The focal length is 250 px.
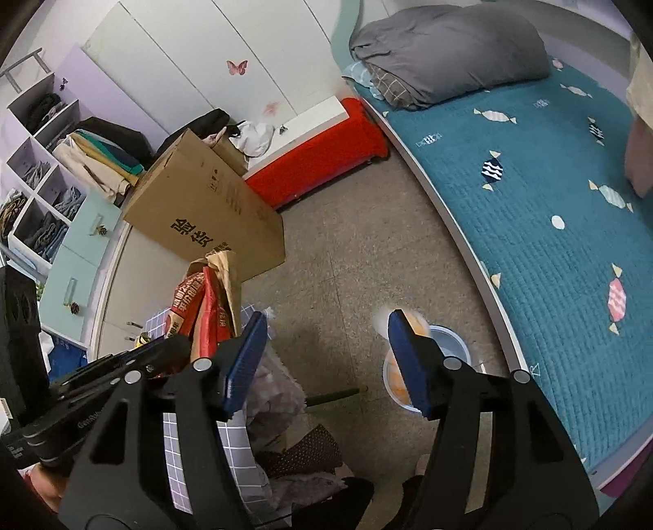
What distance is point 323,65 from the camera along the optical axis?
46.28 inches

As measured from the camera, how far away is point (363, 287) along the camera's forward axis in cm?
109.0

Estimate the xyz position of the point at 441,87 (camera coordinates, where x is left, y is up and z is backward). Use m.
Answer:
(-0.421, 0.612, -0.725)

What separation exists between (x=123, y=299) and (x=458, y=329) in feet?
4.514

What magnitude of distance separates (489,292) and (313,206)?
45.82 inches

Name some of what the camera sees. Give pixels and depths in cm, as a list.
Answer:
- pale blue bin [453,342]: 61.3 cm

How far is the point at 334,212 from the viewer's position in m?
1.397

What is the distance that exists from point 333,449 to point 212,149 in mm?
1429

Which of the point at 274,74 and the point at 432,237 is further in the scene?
the point at 274,74

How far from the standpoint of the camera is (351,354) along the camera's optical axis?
963 millimetres

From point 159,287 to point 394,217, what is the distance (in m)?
1.217

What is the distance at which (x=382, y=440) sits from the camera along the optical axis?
72.3 centimetres

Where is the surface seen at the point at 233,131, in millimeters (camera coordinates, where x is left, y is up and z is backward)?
(553, 696, -1266)

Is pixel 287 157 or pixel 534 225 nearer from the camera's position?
pixel 534 225

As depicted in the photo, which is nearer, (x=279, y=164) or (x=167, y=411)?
(x=167, y=411)

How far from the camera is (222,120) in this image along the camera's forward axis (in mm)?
1212

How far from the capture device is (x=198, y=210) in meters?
1.010

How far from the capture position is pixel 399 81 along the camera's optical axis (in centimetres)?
75.7
